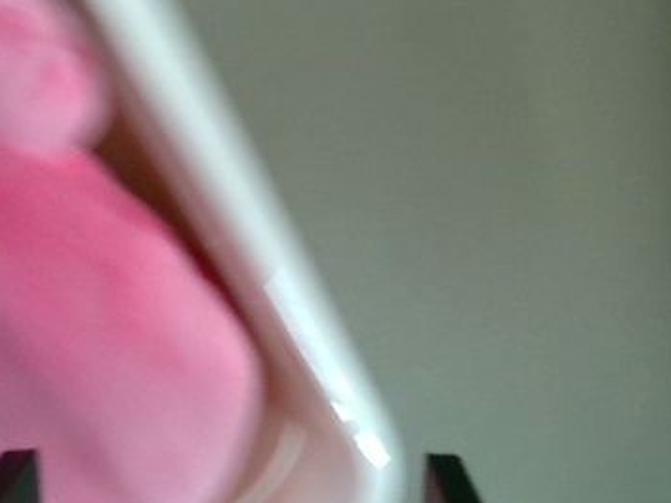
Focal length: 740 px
How do the spot at pixel (90,328) and the spot at pixel (239,305) compare, which is closer to the camera?
spot at pixel (90,328)
Can you tell how far the spot at pixel (485,460) is from the camera? Use cm.
51.2
Tell me the distance from the viewpoint to the spot at pixel (201,46). Use cm.
30.9
Give the depth of the spot at pixel (670,8) relative to the camera. Use cm.
43.2
